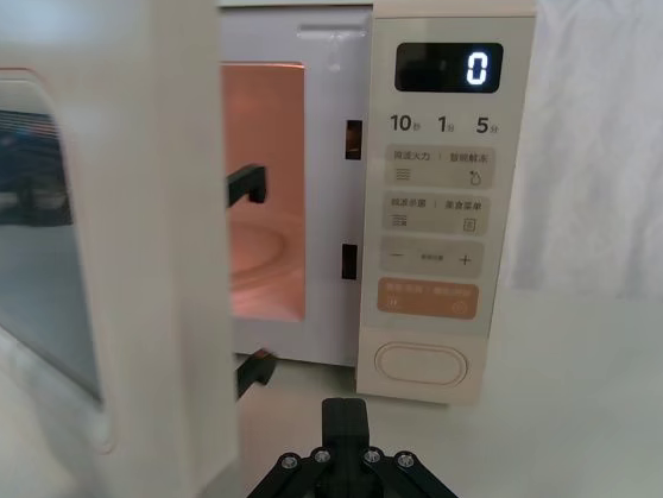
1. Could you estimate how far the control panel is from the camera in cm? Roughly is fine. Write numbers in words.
thirty centimetres
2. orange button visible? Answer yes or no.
yes
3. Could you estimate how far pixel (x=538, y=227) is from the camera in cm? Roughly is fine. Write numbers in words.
fifty-six centimetres
